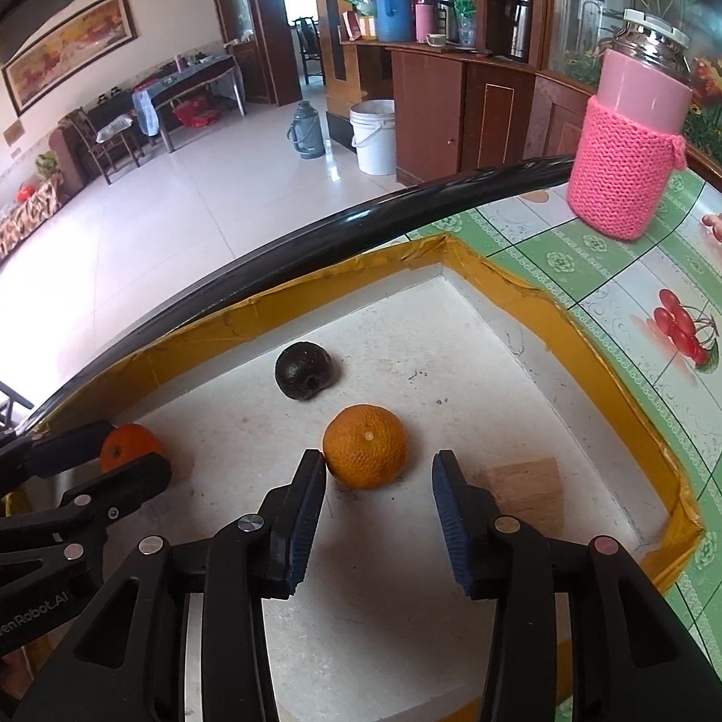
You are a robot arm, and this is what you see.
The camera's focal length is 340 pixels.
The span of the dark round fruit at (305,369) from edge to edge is 1 in.
